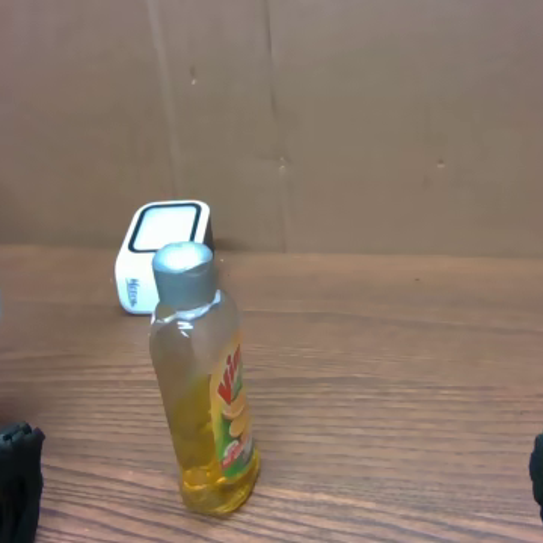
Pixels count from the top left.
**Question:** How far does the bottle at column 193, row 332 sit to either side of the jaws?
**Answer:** It comes to 54 millimetres left.

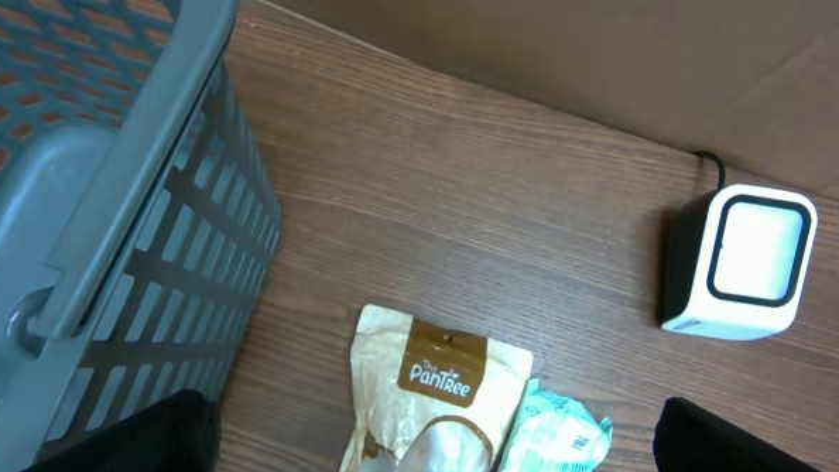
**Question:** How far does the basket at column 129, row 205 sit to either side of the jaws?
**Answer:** It comes to 89 millimetres left.

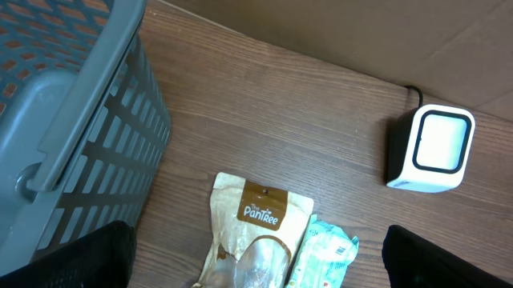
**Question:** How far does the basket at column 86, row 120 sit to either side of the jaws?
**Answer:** It comes to 88 millimetres left.

